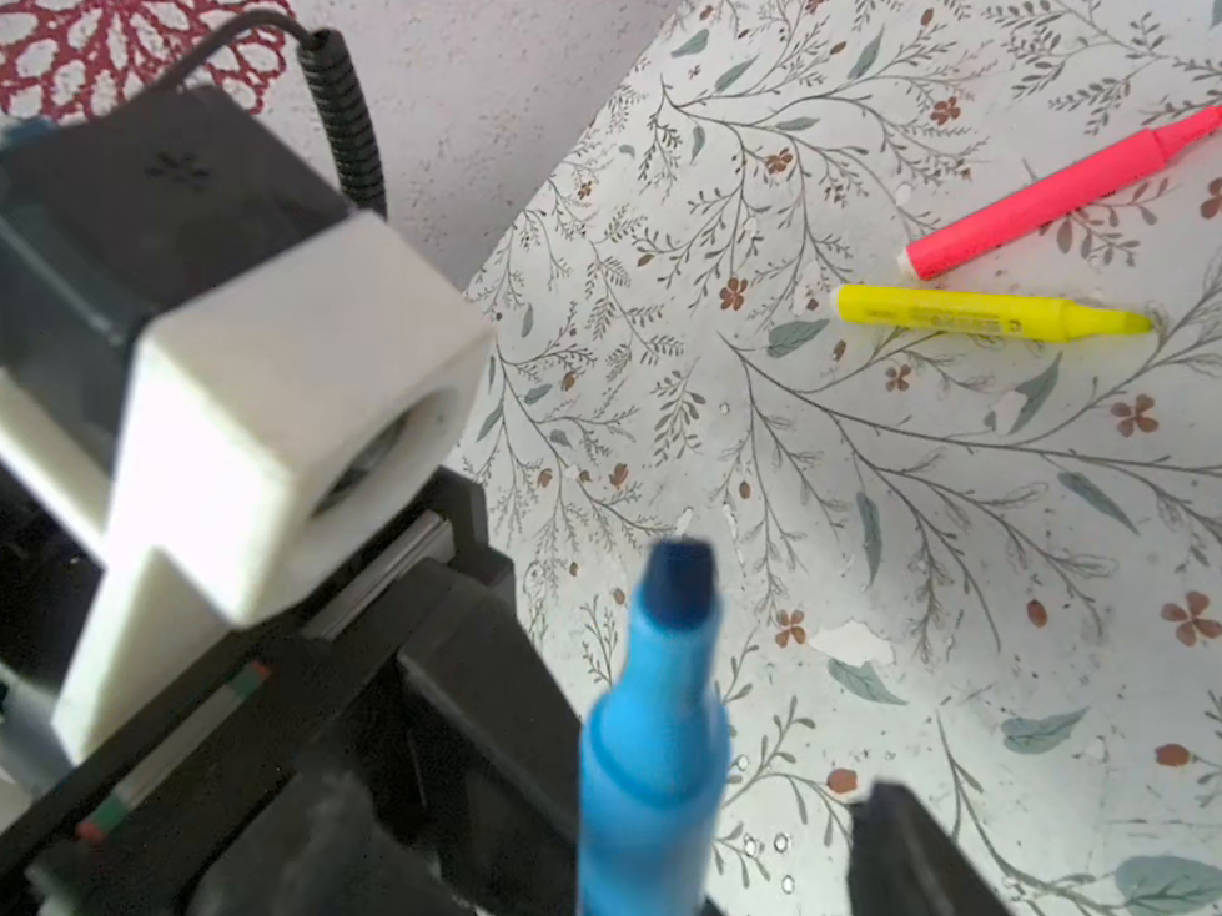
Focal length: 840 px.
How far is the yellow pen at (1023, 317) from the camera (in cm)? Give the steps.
True size ~ 11.6 cm
Opposite edges: (835, 305), (1152, 326)
Size in the image = sqrt((1152 - 835)**2 + (326 - 305)**2) = 318 px
Depth = focal length * true size / size in the image = 840 * 11.6 / 318 = 30.6 cm
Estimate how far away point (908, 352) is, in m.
0.34
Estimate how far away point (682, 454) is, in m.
0.40
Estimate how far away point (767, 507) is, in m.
0.36
